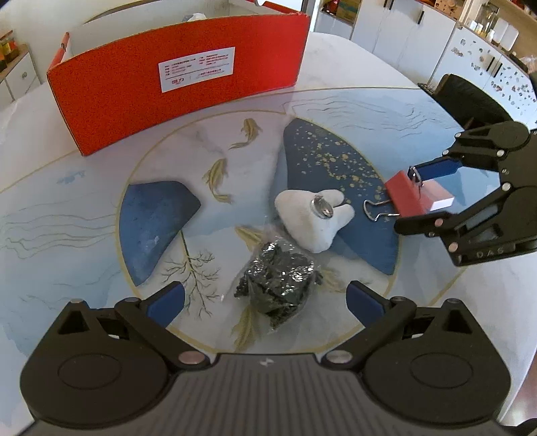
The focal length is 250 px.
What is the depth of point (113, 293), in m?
0.154
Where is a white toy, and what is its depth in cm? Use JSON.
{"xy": [312, 218], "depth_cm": 17.1}
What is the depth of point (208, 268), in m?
0.173
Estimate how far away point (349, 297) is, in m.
0.128
